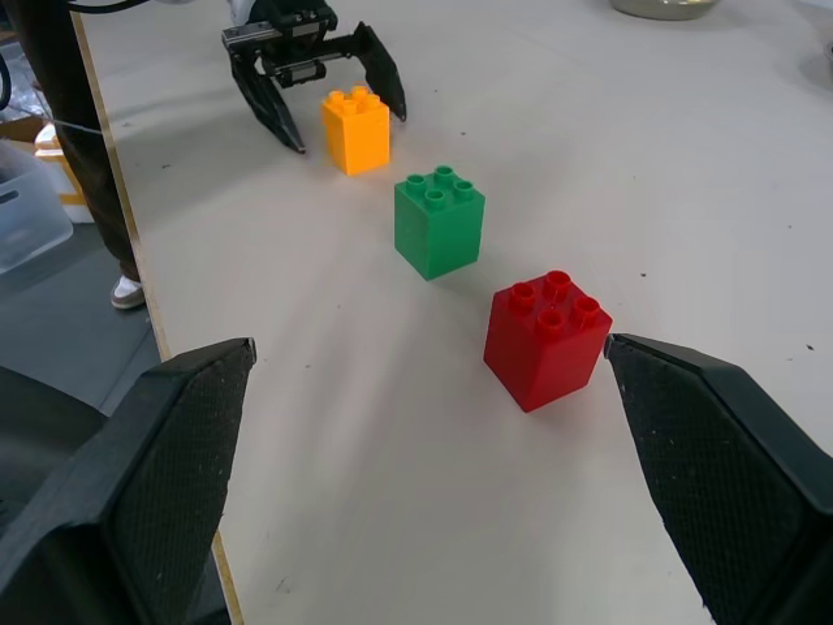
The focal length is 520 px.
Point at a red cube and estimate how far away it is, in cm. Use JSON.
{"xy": [546, 337], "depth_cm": 17.1}
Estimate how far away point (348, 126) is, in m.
0.295
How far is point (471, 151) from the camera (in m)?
0.335
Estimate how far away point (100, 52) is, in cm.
47.0
